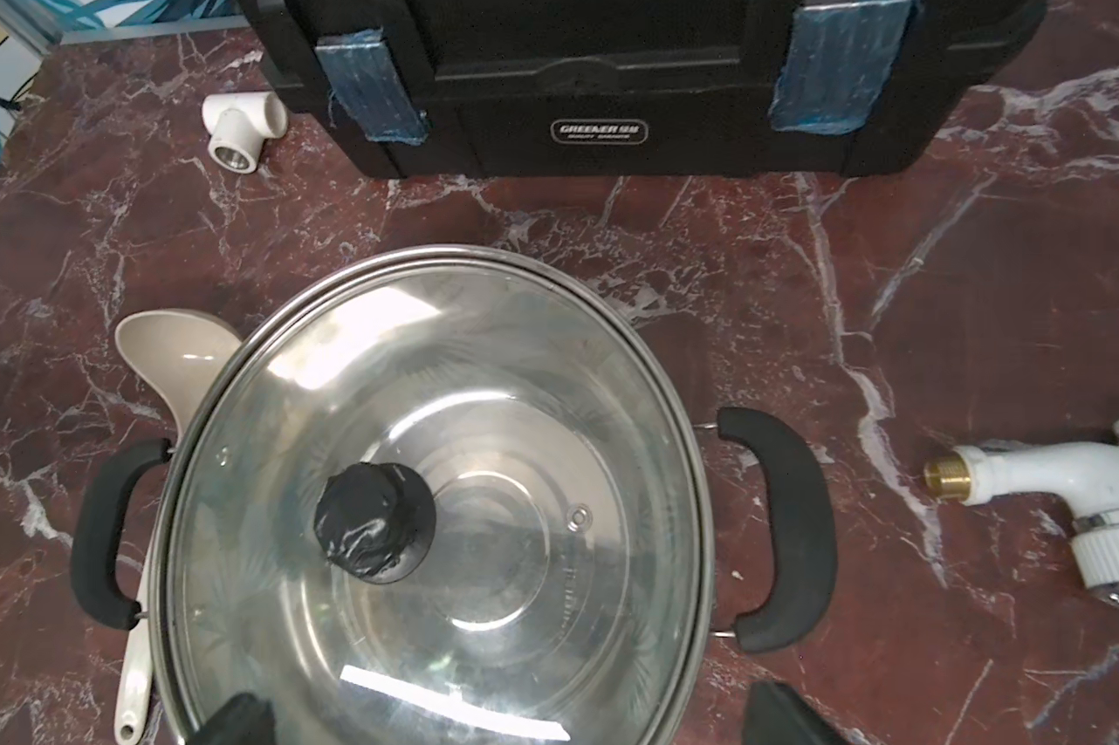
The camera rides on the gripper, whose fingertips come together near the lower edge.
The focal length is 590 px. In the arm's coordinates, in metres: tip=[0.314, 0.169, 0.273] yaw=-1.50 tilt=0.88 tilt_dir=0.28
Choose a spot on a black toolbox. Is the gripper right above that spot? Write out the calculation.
Black toolbox: at (635, 0)
Going straight down, the gripper lands at: (613, 660)
Error right in the picture ≈ 0.035 m
Error up in the picture ≈ 0.274 m
Picture right, in the arm's axes = (cos(yaw), sin(yaw)) = (cos(-1.50), sin(-1.50)) = (0.071, -0.997)
Picture up, in the arm's axes = (-sin(yaw), cos(yaw)) = (0.997, 0.071)
Move = error right · picture right + error up · picture up = 0.035 · (0.071, -0.997) + 0.274 · (0.997, 0.071) = (0.276, -0.015) m
Goal = tip + move = (0.314, 0.169) + (0.276, -0.015) = (0.590, 0.154) m
Distance to move = √(0.276² + (-0.015)²) = 0.276 m
Lined up (within 0.02 m)? 0.276 ≥ 0.02, so no
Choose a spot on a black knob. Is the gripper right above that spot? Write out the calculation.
Black knob: at (377, 523)
Going straight down, the gripper lands at: (613, 660)
Error right in the picture ≈ -0.073 m
Error up in the picture ≈ 0.045 m
Picture right, in the arm's axes = (cos(yaw), sin(yaw)) = (cos(-1.50), sin(-1.50)) = (0.071, -0.997)
Picture up, in the arm's axes = (-sin(yaw), cos(yaw)) = (0.997, 0.071)
Move = error right · picture right + error up · picture up = -0.073 · (0.071, -0.997) + 0.045 · (0.997, 0.071) = (0.040, 0.076) m
Goal = tip + move = (0.314, 0.169) + (0.040, 0.076) = (0.354, 0.245) m
Distance to move = √(0.040² + 0.076²) = 0.086 m
Lined up (within 0.02 m)? 0.086 ≥ 0.02, so no
